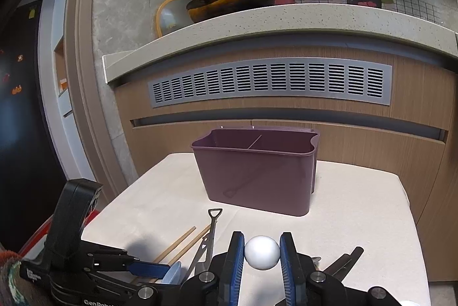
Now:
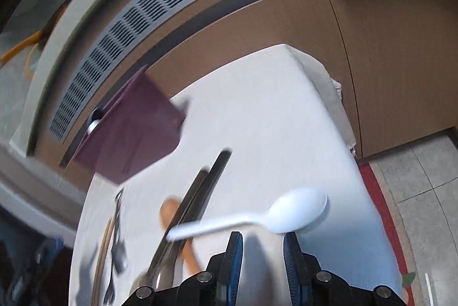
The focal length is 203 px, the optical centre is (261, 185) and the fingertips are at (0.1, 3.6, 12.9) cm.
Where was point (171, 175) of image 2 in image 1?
[297, 237]
